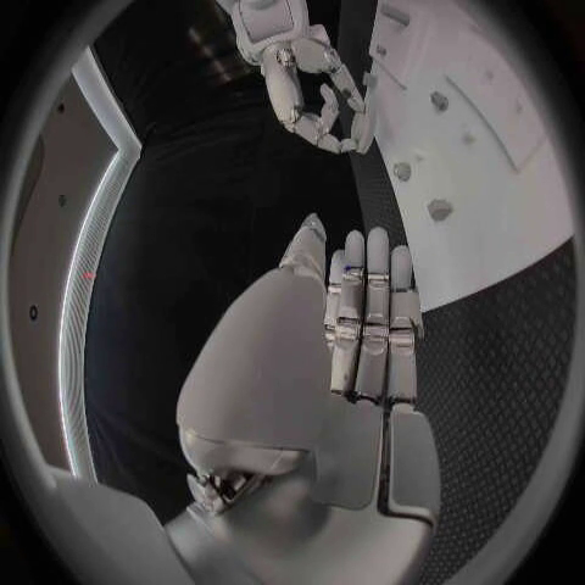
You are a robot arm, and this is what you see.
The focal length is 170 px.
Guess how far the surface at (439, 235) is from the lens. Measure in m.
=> 0.134 m.
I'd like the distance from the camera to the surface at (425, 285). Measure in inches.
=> 6.4 in.
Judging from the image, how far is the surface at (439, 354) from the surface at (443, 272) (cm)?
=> 7.3 cm.
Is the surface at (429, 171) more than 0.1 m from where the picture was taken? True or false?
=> True.
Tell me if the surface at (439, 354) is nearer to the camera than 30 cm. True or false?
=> True.
